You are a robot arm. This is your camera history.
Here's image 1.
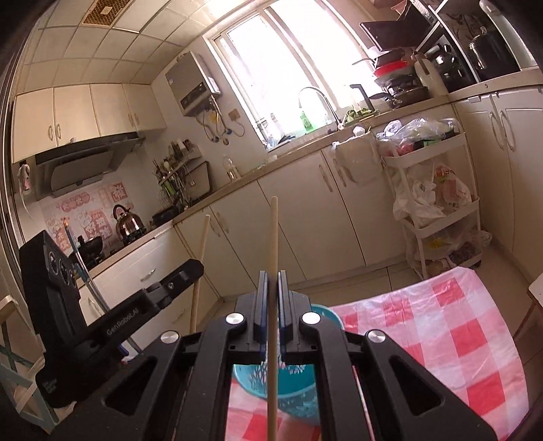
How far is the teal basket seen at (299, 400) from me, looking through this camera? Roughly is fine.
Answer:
15cm.
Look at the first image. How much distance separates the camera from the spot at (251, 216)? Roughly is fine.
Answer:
119cm.
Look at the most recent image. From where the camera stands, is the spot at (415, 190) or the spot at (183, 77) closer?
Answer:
The spot at (415, 190).
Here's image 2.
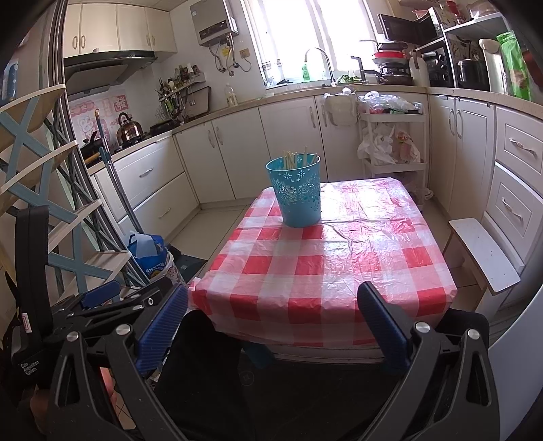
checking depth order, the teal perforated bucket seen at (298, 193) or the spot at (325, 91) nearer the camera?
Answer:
The teal perforated bucket seen at (298, 193).
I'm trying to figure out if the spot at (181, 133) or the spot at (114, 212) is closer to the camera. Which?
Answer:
The spot at (114, 212).
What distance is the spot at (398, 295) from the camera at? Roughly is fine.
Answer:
28cm.
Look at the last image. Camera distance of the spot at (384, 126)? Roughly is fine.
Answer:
88cm.
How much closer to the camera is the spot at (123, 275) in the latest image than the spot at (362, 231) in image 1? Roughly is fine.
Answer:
46cm.
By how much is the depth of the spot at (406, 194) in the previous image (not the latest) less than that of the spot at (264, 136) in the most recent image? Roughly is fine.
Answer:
66cm.
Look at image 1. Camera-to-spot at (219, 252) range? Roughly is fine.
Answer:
138cm.
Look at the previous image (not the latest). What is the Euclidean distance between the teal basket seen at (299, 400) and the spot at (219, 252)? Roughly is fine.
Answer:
129cm.
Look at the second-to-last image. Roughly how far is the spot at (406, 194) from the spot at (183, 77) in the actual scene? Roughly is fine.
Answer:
183cm.
